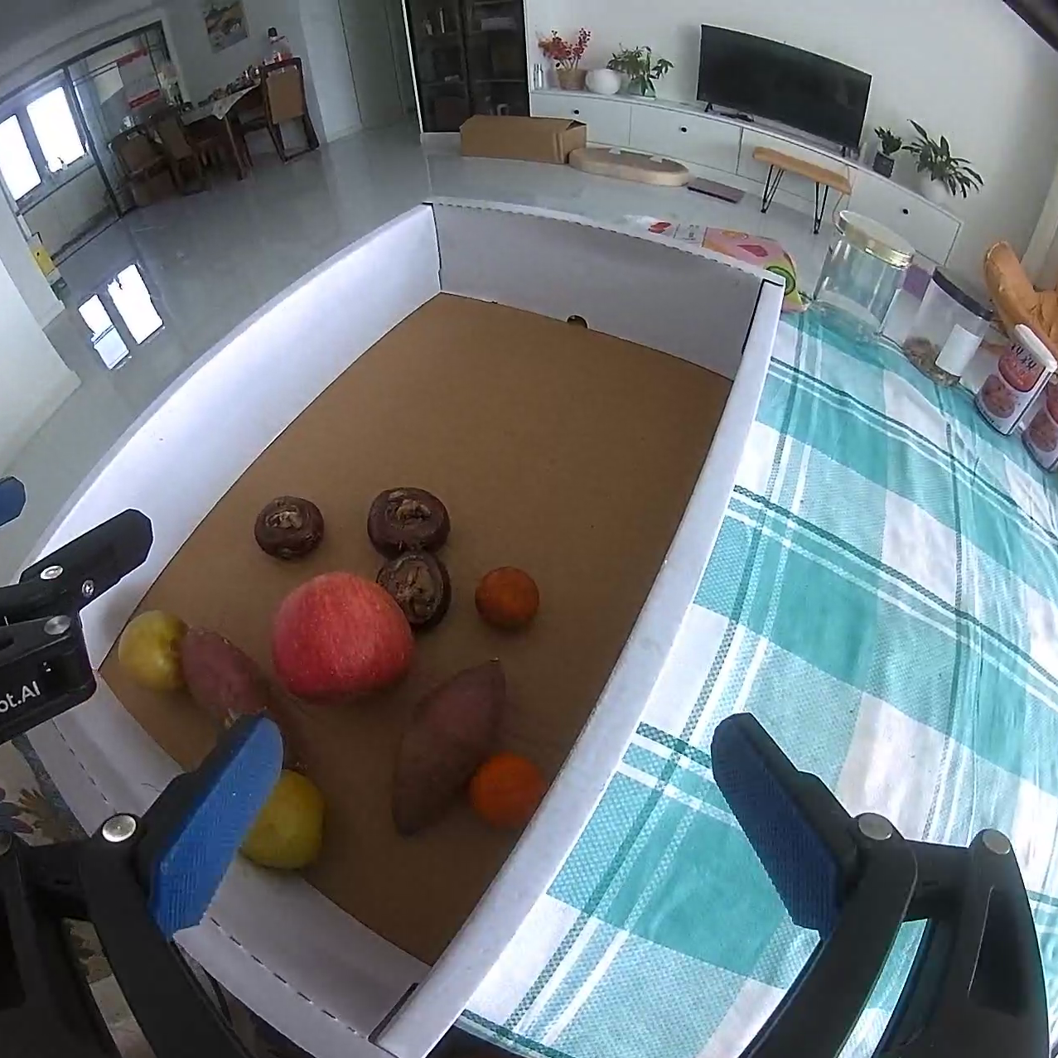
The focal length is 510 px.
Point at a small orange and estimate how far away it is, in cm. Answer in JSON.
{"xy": [507, 787], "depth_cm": 20.7}
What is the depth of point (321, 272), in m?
0.302
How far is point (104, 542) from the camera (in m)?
0.116
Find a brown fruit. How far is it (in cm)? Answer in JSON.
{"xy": [507, 596], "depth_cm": 25.1}
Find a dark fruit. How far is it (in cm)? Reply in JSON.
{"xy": [414, 577], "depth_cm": 25.5}
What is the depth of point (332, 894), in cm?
20.3
